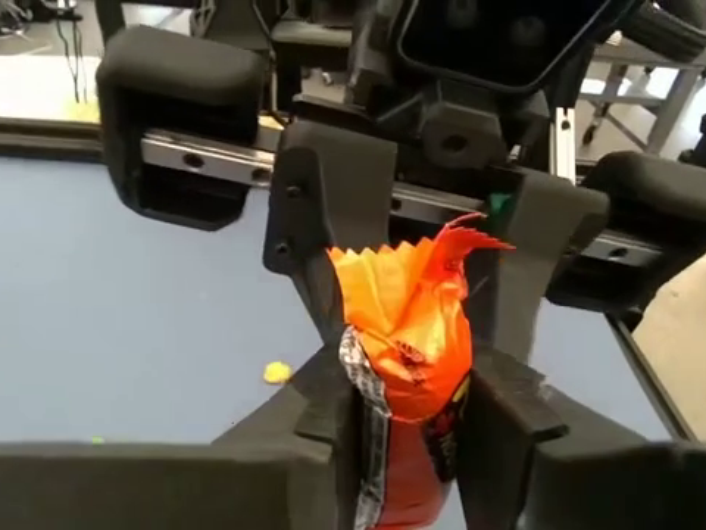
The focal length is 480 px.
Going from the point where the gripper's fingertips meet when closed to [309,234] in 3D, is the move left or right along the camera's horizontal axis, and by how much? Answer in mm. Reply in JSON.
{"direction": "left", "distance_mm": 23}

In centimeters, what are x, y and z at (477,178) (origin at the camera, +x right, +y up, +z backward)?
(3.8, 2.7, -14.7)

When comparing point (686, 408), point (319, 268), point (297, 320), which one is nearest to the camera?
point (319, 268)

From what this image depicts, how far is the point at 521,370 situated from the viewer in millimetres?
79

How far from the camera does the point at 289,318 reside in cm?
37.3

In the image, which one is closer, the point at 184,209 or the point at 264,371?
the point at 184,209

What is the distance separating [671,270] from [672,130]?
304.4 cm

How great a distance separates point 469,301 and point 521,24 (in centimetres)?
7.5

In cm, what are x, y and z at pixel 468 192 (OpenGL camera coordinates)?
(3.6, 2.3, -15.0)

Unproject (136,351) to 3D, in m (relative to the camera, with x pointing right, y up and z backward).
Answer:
(-0.153, -0.061, -0.335)

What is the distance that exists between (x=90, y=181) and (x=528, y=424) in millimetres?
551

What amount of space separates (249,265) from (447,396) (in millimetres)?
358

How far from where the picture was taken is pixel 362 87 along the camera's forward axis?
0.135 meters

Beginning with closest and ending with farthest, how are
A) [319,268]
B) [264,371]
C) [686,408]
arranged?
[319,268], [264,371], [686,408]

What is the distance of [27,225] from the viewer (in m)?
0.438

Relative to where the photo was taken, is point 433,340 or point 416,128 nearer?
point 433,340

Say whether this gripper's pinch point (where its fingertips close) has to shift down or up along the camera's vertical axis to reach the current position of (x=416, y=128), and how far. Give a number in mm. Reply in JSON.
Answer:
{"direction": "up", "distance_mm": 59}

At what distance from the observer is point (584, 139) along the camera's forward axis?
2900 mm

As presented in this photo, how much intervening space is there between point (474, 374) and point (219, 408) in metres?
0.259

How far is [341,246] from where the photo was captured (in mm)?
120

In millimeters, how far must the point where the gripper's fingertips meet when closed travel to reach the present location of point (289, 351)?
248

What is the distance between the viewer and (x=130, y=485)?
35 mm

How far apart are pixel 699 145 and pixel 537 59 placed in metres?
0.605

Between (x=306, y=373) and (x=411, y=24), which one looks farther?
(x=411, y=24)

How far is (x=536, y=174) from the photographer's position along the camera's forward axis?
0.129m

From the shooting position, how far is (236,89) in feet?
0.392

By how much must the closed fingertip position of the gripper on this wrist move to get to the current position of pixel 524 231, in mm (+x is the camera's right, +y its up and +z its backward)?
(35, 29, -18)
